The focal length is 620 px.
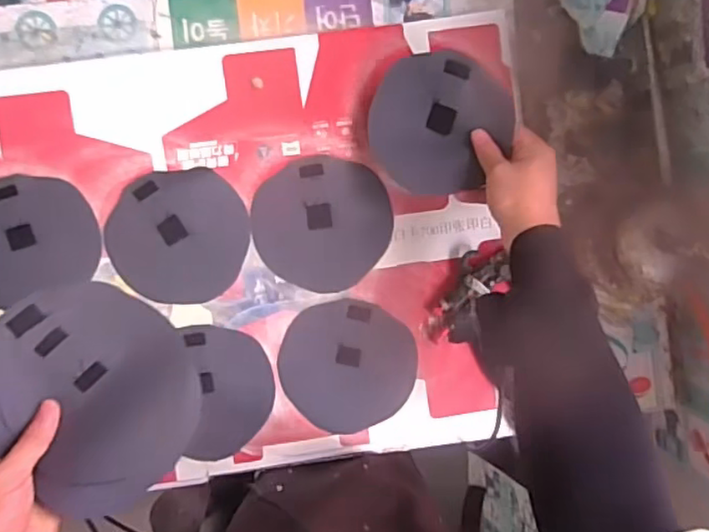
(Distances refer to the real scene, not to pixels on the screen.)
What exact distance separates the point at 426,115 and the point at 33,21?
0.425 meters

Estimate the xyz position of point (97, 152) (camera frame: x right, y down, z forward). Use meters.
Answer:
(-0.272, -0.120, 0.660)

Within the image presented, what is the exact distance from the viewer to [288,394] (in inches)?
27.17

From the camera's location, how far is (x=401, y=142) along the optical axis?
0.656 m

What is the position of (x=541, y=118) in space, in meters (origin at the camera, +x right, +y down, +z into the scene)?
(0.211, -0.166, 0.703)

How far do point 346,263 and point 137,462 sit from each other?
291 millimetres

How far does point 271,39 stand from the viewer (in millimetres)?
674

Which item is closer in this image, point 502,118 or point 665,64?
point 502,118

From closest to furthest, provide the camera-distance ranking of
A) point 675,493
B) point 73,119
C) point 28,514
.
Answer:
point 28,514
point 73,119
point 675,493

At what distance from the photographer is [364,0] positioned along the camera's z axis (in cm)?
68.0

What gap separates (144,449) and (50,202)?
29.4 centimetres

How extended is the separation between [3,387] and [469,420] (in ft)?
1.553

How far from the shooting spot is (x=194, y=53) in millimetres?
670

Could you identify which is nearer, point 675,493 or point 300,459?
point 300,459

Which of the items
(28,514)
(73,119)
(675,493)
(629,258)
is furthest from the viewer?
(675,493)

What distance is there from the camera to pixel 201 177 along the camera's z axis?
672 millimetres

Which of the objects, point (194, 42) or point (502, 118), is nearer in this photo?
point (502, 118)

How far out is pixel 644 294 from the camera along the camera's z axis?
60.7cm

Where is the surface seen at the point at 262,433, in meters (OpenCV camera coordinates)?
(-0.102, 0.187, 0.696)

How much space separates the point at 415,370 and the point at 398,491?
5.22 inches

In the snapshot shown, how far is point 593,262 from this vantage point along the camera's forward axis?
62.6 centimetres

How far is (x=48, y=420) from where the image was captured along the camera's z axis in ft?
1.689

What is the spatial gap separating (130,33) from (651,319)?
670 mm
